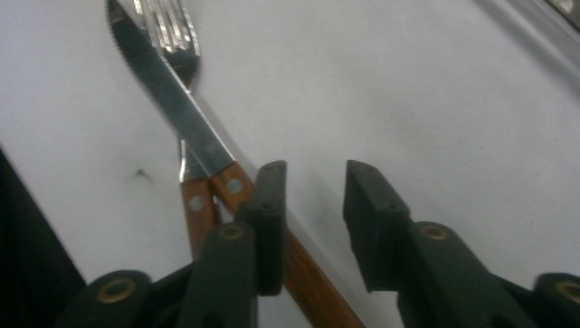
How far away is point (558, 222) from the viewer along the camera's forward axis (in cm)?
12.3

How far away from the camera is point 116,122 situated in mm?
140

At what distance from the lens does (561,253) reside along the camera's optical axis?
4.73 inches

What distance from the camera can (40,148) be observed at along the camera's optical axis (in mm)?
139

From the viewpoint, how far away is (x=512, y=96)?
0.437 feet

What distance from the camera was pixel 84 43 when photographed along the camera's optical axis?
14.9cm

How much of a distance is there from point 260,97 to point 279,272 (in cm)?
8.7

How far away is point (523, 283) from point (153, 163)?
16.4 cm

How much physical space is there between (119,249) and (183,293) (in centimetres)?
8.4

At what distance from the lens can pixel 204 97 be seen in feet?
0.459

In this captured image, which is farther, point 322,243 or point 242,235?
point 322,243

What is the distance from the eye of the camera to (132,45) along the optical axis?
13.5cm

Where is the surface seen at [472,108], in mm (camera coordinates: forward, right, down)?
(133, 82, -25)

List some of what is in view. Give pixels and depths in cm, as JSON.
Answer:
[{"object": "fork", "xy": [168, 26], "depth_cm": 14.8}, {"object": "knife", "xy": [179, 114], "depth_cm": 13.0}]

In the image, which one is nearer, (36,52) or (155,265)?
(155,265)

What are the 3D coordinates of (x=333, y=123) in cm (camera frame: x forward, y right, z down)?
(13.5, 2.0, -1.8)

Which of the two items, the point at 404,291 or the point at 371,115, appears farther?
the point at 371,115

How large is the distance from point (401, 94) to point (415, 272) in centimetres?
9.6
